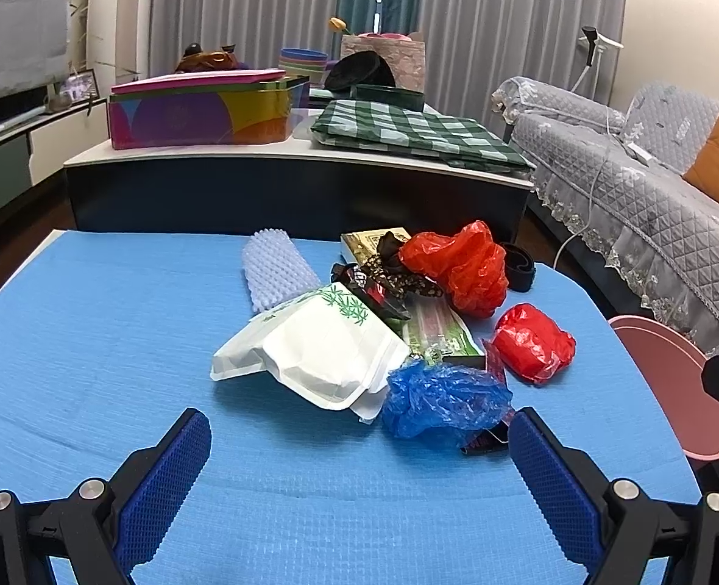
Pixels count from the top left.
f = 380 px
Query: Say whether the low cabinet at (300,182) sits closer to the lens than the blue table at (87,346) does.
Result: No
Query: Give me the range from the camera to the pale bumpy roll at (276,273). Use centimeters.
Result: 32.2 cm
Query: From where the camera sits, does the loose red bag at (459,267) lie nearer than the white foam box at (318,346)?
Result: No
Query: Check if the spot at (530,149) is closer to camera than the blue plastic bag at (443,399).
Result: No
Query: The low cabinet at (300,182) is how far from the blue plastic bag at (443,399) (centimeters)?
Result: 28.2 cm
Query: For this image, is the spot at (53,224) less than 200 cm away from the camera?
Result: Yes
